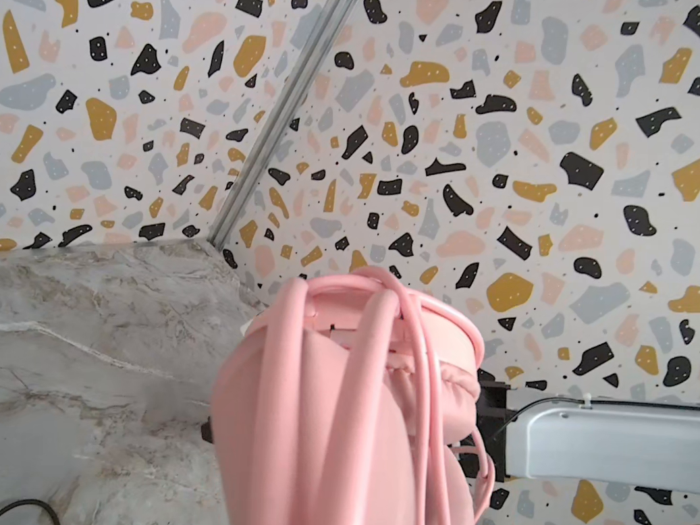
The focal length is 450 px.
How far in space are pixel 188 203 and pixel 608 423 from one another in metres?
0.721

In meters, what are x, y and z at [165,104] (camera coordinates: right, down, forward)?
(-0.274, -0.211, 0.662)

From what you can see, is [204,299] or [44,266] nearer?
[44,266]

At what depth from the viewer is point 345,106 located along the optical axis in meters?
0.840

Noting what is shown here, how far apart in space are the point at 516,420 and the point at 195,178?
654mm

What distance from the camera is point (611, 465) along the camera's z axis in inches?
14.28

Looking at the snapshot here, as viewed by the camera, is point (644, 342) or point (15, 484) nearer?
point (15, 484)

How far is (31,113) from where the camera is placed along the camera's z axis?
0.515 metres

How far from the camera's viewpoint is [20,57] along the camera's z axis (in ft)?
1.554

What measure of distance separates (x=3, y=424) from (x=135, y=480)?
0.139 m

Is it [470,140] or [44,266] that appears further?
[470,140]

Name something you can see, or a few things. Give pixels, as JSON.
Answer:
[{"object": "pink headphones", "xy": [327, 455]}]

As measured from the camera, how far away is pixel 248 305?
2.670 feet

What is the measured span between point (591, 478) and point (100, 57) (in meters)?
0.653

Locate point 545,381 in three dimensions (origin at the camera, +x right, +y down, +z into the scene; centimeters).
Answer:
(30.2, 18.1, 74.2)

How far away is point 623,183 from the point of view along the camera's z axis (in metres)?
0.698

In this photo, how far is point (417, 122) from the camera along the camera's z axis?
79.7cm

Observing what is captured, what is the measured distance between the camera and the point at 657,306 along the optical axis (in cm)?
68.8
